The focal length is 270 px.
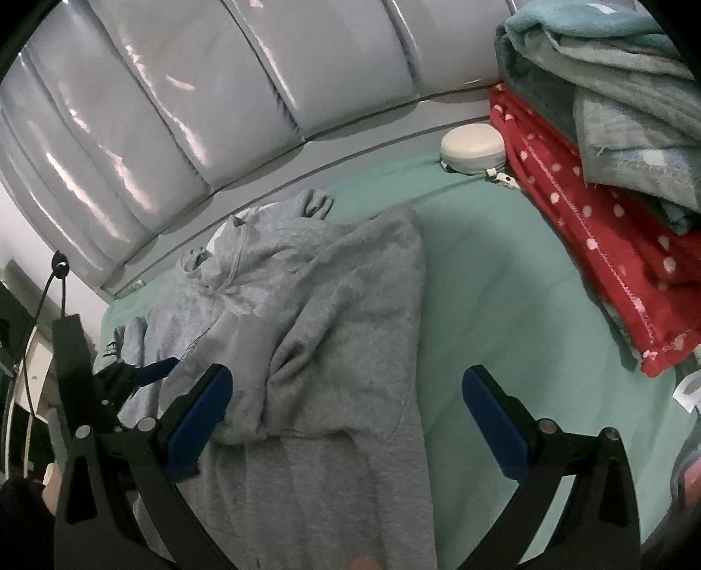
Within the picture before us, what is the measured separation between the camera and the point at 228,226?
29.0cm

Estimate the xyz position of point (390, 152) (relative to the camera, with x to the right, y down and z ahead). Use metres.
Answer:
(0.062, -0.199, 0.340)

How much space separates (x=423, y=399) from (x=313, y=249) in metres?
0.200

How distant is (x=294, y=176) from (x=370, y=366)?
0.978ft

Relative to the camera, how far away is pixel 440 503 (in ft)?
0.408

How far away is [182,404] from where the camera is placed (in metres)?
0.075

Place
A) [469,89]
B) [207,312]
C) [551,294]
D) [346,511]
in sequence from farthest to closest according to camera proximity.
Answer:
1. [207,312]
2. [469,89]
3. [551,294]
4. [346,511]

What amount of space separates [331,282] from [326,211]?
0.455ft

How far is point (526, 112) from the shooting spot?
0.641ft

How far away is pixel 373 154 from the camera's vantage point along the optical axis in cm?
34.3

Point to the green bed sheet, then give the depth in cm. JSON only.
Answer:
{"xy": [504, 307], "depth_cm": 18.8}

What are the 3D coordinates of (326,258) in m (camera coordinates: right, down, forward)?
(-0.020, -0.034, 0.265)

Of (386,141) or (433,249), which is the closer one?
(433,249)

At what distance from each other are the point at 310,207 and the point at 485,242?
220mm

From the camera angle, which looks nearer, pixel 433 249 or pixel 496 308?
pixel 496 308

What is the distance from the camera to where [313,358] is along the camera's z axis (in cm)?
22.0

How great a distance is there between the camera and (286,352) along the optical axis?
0.222 m

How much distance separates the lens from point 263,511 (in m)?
0.158
